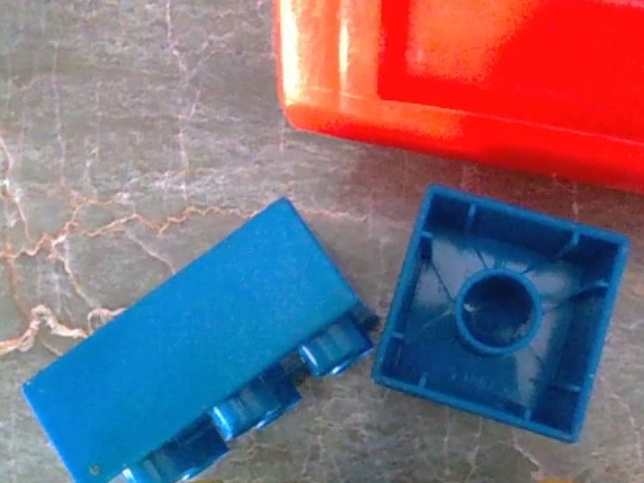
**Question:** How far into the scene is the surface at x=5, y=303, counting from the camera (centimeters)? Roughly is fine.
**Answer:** ~13 cm

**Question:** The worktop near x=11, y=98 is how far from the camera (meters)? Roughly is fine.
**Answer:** ~0.14 m

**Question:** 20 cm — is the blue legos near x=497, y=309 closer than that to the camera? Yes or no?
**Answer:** yes

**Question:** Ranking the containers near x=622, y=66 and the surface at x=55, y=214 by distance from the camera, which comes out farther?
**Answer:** the surface at x=55, y=214

